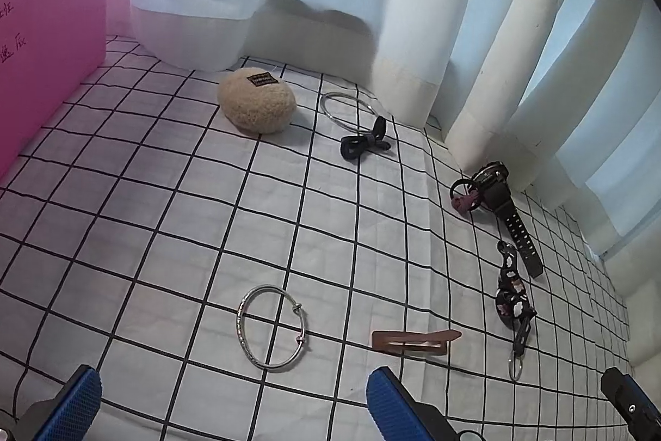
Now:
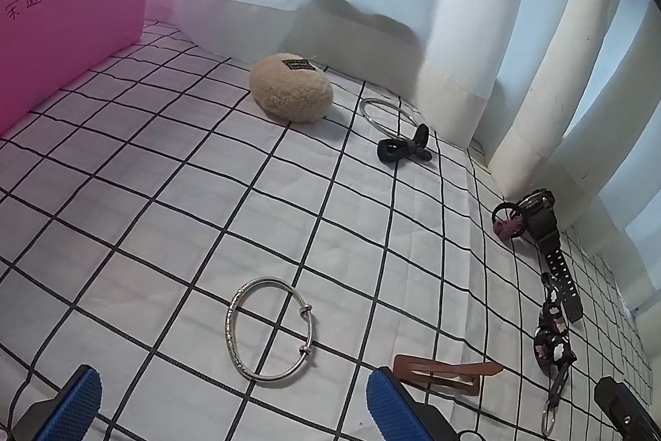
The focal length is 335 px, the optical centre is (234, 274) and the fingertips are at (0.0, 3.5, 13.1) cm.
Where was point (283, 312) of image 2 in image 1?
[280, 311]
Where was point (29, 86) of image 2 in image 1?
[14, 134]
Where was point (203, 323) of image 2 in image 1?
[219, 331]
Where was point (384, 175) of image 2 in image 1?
[348, 172]
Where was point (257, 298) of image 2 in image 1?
[257, 303]
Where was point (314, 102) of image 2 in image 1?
[280, 115]
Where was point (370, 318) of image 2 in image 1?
[348, 305]
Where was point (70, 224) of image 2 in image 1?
[89, 264]
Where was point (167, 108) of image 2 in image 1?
[147, 136]
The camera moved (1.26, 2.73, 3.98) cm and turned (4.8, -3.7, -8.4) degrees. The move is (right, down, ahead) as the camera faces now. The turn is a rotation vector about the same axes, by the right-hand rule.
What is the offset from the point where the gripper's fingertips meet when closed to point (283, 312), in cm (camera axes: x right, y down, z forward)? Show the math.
Match in image 1: (280, 311)
Lens distortion: small
Without the rotation = (280, 311) rotated by (-4.8, 3.7, 8.4) degrees = (295, 348)
Shift in y = 348 - 312 = 36 px
Pixels from centre = 348 - 274 = 74 px
Depth = (focal length × move down - pixels from centre × move ahead) / shift = (335 × 2.73 - 74 × 3.98) / 36 = (914.55 - 294.52) / 36 = 620.03 / 36 = 17.2 cm
Right of the camera = (x - centre x) × depth / focal length = (283 - 234) × 17.2 / 335 = 2.5 cm
Down from the camera = (y - centre y) × depth / focal length = (312 - 274) × 17.2 / 335 = 2.0 cm
From the fingertips = (right, down, depth) - fingertips = (2.5, 2.0, 17.2) - (0.0, 3.5, 13.1) = (2.5, -1.5, 4.1) cm
Is that point where the fingertips would close? no
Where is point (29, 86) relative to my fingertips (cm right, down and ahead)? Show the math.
Match in image 1: (14, 134)
Lens distortion: too large to triangulate
Depth by eye ≈ 20.1 cm
Right of the camera ≈ -16.7 cm
Down from the camera ≈ -15.2 cm
From the fingertips = (right, down, depth) - fingertips = (-16.7, -15.2, 20.1) - (0.0, 3.5, 13.1) = (-16.7, -18.7, 7.0) cm
Is that point where the fingertips would close? no
